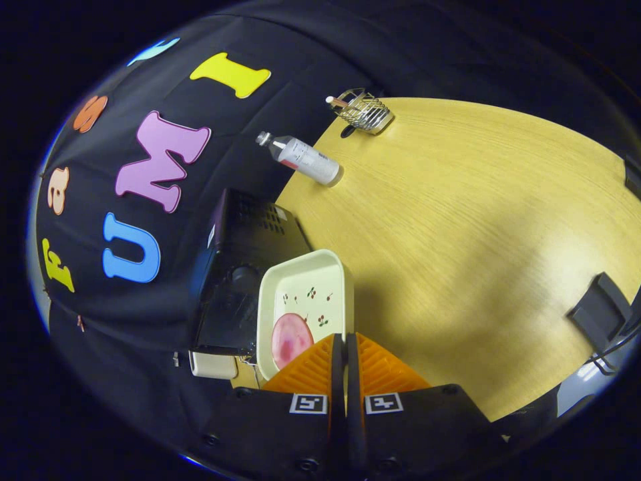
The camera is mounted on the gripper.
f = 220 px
Q1. Distance of the wooden table at x=478, y=220 from camera < 20 inches? Answer yes or no.
A1. yes

Q2. Distance of the black toaster oven at x=238, y=267 from camera < 20 inches? Answer yes or no.
A2. yes

Q3. Distance of the point at x=159, y=283 from camera < 10 inches? Answer yes or no.
A3. no

